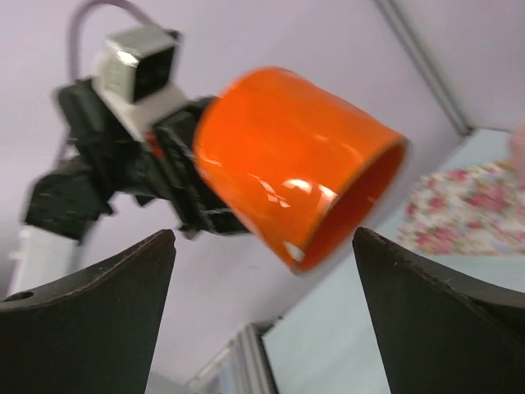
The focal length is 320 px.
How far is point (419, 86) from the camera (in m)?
0.73
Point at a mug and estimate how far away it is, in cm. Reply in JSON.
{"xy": [287, 156], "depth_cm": 14.2}
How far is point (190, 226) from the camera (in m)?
0.27
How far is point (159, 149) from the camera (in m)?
0.23
